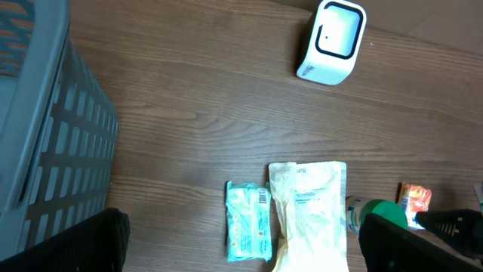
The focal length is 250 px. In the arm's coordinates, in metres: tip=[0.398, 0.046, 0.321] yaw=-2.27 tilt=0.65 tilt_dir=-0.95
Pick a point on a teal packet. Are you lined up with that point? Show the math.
Teal packet: at (249, 196)
Where the gripper would land, going straight down: (205, 188)
Gap right in the picture ≈ 0.071 m
Gap up in the picture ≈ -0.013 m
Picture right, in the arm's axes = (cos(yaw), sin(yaw)) = (cos(-2.27), sin(-2.27)) = (-0.644, -0.765)
Picture up, in the arm's axes = (-sin(yaw), cos(yaw)) = (0.765, -0.644)
Move = gap right · picture right + gap up · picture up = 0.071 · (-0.644, -0.765) + (-0.013) · (0.765, -0.644) = (-0.056, -0.046) m
New position = tip + move = (0.398, 0.046) + (-0.056, -0.046) = (0.342, 0.000) m
Distance to move = √((-0.056)² + (-0.046)²) = 0.072 m
Lined up (within 0.02 m)? 0.072 ≥ 0.02, so no
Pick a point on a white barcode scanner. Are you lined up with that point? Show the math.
White barcode scanner: at (336, 25)
Where the gripper would land, going straight down: (205, 188)
Gap right in the picture ≈ 0.207 m
Gap up in the picture ≈ 0.274 m
Picture right, in the arm's axes = (cos(yaw), sin(yaw)) = (cos(-2.27), sin(-2.27)) = (-0.644, -0.765)
Picture up, in the arm's axes = (-sin(yaw), cos(yaw)) = (0.765, -0.644)
Move = gap right · picture right + gap up · picture up = 0.207 · (-0.644, -0.765) + 0.274 · (0.765, -0.644) = (0.076, -0.335) m
New position = tip + move = (0.398, 0.046) + (0.076, -0.335) = (0.474, -0.289) m
Distance to move = √(0.076² + (-0.335)²) = 0.344 m
Lined up (within 0.02 m)? 0.344 ≥ 0.02, so no
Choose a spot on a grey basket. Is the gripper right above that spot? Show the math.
Grey basket: at (59, 115)
Where the gripper would land, going straight down: (205, 188)
Gap right in the picture ≈ -0.121 m
Gap up in the picture ≈ 0.062 m
Picture right, in the arm's axes = (cos(yaw), sin(yaw)) = (cos(-2.27), sin(-2.27)) = (-0.644, -0.765)
Picture up, in the arm's axes = (-sin(yaw), cos(yaw)) = (0.765, -0.644)
Move = gap right · picture right + gap up · picture up = -0.121 · (-0.644, -0.765) + 0.062 · (0.765, -0.644) = (0.125, 0.053) m
New position = tip + move = (0.398, 0.046) + (0.125, 0.053) = (0.523, 0.099) m
Distance to move = √(0.125² + 0.053²) = 0.136 m
Lined up (within 0.02 m)? 0.136 ≥ 0.02, so no
